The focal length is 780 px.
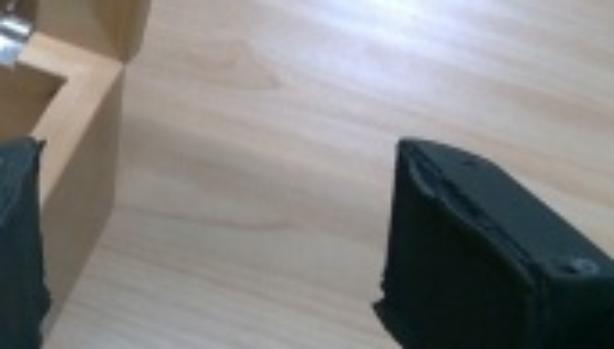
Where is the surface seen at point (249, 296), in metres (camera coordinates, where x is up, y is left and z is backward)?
(-0.040, 0.020, -0.257)

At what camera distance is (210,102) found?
0.300m

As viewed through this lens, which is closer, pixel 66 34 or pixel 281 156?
pixel 66 34

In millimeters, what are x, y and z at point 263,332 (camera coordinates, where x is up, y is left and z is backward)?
(-50, 15, -251)

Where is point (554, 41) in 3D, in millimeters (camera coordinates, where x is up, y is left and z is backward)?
(58, -104, -364)

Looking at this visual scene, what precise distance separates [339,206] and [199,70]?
7.8cm

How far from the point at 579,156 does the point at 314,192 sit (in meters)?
0.109

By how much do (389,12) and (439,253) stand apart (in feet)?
0.905

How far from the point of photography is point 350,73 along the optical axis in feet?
1.067

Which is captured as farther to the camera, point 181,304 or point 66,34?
point 181,304

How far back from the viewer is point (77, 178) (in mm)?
199

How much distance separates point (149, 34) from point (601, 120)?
18.6 cm

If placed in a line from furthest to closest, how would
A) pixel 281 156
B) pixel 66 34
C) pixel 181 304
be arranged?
pixel 281 156 > pixel 181 304 > pixel 66 34

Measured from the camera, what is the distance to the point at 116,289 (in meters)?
0.247

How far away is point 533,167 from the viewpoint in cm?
31.8

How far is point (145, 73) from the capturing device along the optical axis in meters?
0.300

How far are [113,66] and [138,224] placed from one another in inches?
2.94

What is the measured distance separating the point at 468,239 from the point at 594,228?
0.240m

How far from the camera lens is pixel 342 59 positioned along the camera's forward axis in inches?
12.98

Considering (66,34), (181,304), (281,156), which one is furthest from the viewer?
(281,156)

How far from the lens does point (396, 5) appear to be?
356 millimetres

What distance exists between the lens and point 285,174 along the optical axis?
0.949ft
